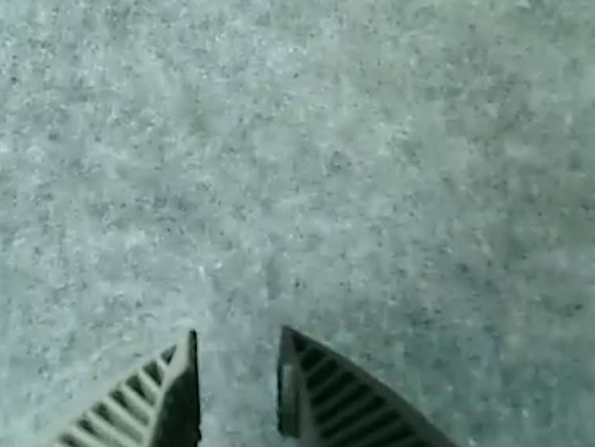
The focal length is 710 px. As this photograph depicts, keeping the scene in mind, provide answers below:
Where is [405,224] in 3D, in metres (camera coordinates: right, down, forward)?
(0.023, 0.000, 0.157)

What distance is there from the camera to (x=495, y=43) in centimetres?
16.0

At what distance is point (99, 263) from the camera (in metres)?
0.16

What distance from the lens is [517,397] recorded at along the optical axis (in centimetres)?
15.3

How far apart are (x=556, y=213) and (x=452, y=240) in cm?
2.3

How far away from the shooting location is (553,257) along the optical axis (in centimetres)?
15.6

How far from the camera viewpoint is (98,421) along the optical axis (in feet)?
0.32

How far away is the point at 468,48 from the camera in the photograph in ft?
0.53

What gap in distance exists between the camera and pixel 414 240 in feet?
0.52

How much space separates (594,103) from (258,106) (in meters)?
0.07

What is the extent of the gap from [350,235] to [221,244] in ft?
0.09

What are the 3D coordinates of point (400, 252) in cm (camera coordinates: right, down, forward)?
(2.2, 0.6, 15.7)

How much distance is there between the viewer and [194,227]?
158 mm
